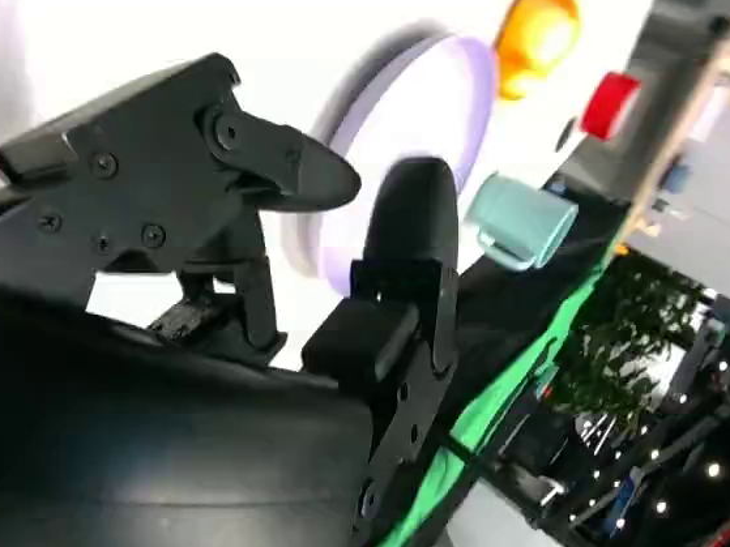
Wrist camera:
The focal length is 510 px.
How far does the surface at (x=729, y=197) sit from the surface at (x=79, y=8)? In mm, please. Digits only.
2262
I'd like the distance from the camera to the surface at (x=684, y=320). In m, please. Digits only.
3.65
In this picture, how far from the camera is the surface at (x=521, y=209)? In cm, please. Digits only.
55
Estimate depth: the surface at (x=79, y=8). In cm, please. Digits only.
17
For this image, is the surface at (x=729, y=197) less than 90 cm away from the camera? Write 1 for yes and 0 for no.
0
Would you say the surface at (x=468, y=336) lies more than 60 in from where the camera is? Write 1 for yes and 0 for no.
0
